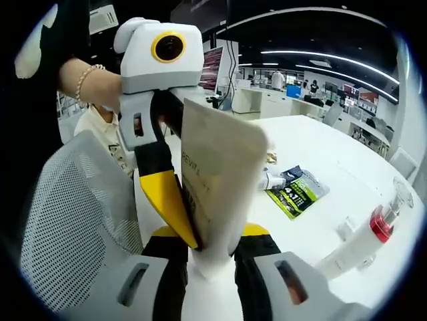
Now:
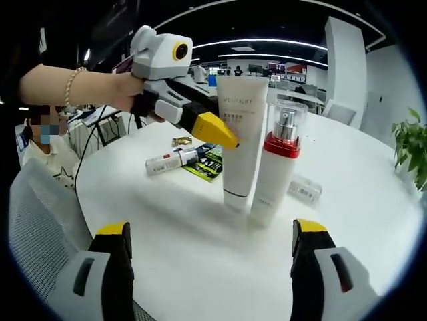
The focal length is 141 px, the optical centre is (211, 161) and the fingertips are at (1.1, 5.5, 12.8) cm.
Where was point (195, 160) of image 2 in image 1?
[279, 188]
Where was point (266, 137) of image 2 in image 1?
[375, 214]
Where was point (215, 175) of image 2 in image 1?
[298, 213]
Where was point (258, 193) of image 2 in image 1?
[339, 256]
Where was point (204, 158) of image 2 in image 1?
[289, 188]
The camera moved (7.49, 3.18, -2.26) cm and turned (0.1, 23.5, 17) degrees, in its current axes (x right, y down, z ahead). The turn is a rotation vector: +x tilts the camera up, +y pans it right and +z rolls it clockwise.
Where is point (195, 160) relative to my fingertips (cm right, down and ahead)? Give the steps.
Match in image 1: (279, 188)
Lens distortion: too large to triangulate
Depth by eye ≈ 33.2 cm
Right of the camera ≈ -3.9 cm
Down from the camera ≈ -0.1 cm
Offset = (right, down, depth) - fingertips = (-3.9, -0.1, 33.2) - (1.1, 5.5, 12.8) = (-5.0, -5.6, 20.4) cm
Would closing now pinch that exact spot? no
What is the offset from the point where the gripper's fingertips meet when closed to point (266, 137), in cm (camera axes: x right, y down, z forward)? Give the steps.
Match in image 1: (375, 214)
Lens distortion: noticeable, but triangulation still works here
With the camera's turn undone = (375, 214) rotated by (-0.1, -23.5, -17) degrees = (285, 170)
Shift in y = 170 - 137 = 33 px
Pixels from centre = 170 - 161 = 9 px
Depth = (focal length · move down - pixels from centre · move ahead) / shift = (141 · 3.18 - 9 · (-2.26)) / 33 = (448.38 - (-20.34)) / 33 = 468.72 / 33 = 14.2 cm
Right of the camera ≈ 5.9 cm
Down from the camera ≈ -2.5 cm
Offset = (right, down, depth) - fingertips = (5.9, -2.5, 14.2) - (1.1, 5.5, 12.8) = (4.8, -8.0, 1.4) cm
Would closing now pinch that exact spot? no
